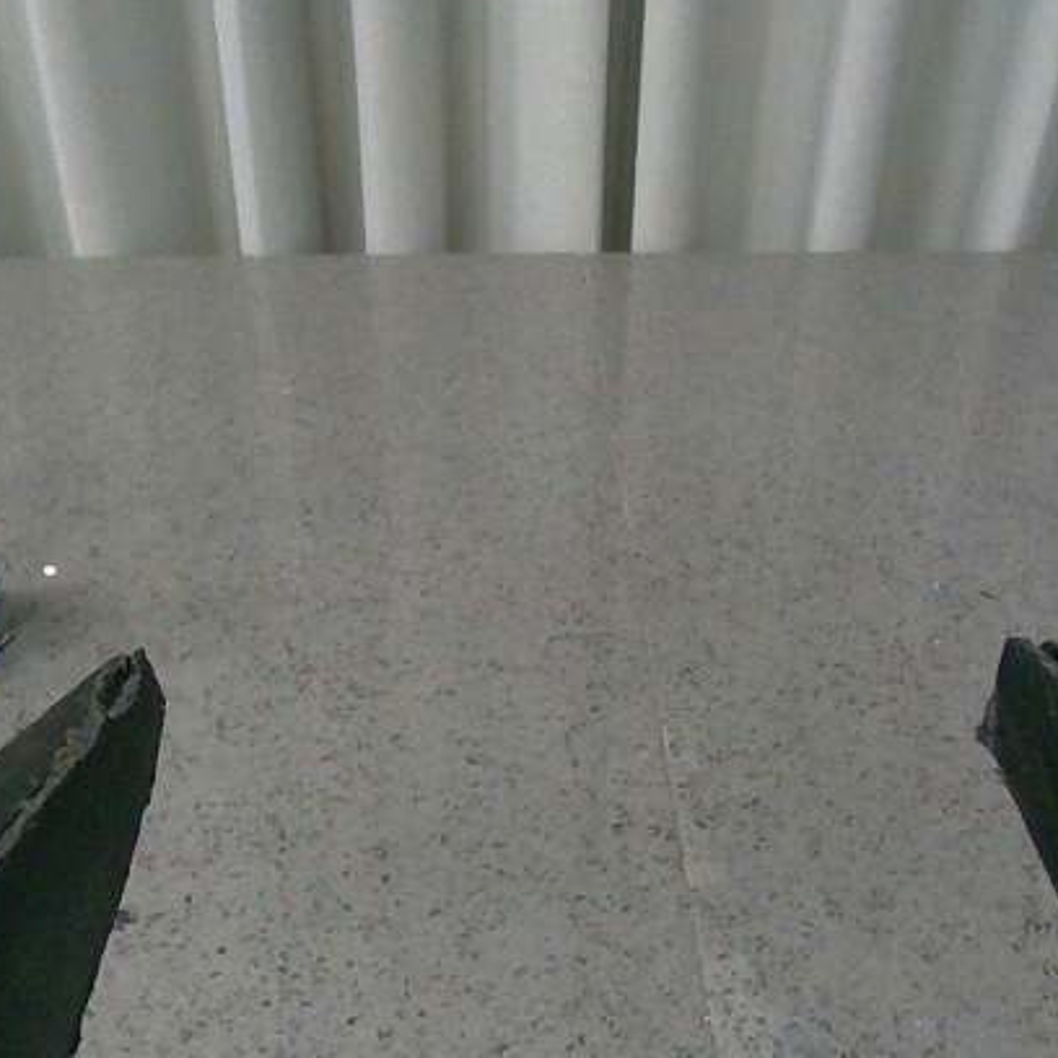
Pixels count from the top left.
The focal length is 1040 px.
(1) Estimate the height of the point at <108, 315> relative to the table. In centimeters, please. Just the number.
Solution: 0.0
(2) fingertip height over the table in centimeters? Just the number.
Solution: 16.0
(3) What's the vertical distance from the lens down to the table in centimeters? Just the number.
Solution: 23.0
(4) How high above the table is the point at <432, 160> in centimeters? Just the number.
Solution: 5.4
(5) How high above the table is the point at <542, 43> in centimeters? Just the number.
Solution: 12.6
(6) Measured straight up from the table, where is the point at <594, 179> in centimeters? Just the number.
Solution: 4.3
